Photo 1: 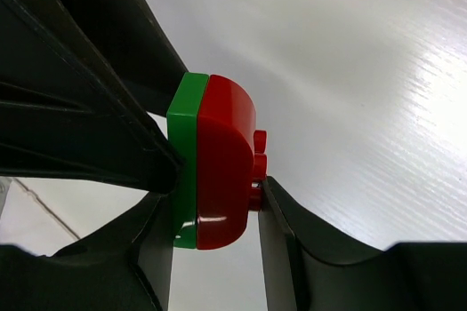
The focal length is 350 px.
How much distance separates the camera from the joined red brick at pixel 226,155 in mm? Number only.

113

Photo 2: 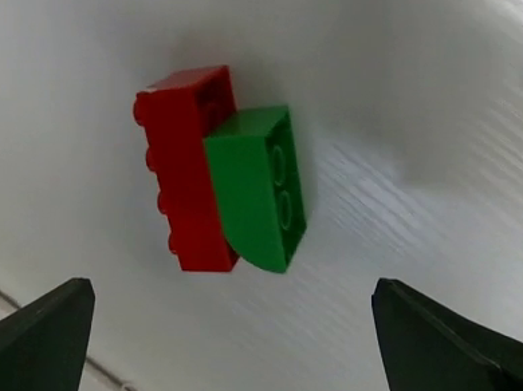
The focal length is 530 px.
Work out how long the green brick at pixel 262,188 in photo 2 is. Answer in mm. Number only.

53

